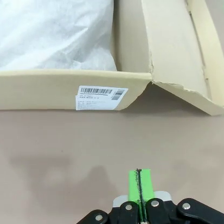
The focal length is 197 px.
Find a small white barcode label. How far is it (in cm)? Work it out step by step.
Position in the image: (101, 97)
Endpoints: (75, 98), (122, 98)
Apparent size = 122 - 75 = 47 px
Real size ≈ 5.2 cm
Depth = focal length · real size / apparent size = 197 · 5.2 / 47 = 21.8 cm
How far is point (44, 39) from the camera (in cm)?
19.5
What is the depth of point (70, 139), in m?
0.27
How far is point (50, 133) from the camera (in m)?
0.26
